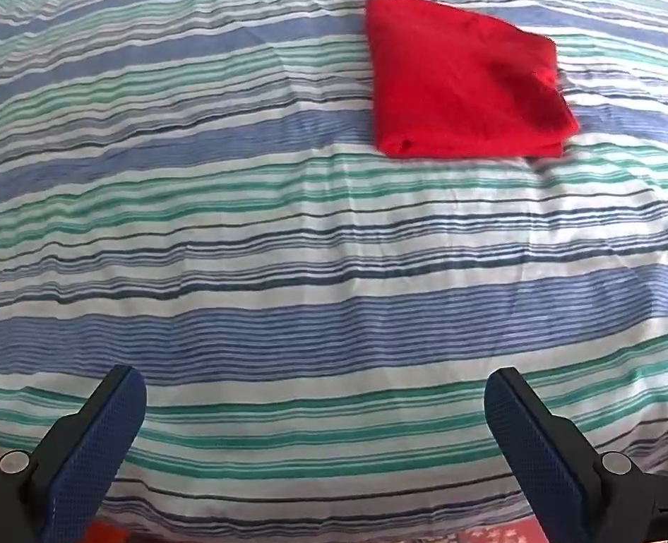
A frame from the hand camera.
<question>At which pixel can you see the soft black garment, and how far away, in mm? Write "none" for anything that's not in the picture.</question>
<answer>none</answer>
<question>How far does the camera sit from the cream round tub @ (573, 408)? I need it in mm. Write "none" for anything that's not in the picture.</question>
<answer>none</answer>
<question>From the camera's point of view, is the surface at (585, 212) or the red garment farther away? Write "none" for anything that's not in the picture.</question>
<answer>the red garment</answer>
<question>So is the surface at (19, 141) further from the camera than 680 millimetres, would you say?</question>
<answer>no</answer>
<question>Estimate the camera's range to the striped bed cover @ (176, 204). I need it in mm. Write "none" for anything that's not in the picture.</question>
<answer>355 millimetres</answer>
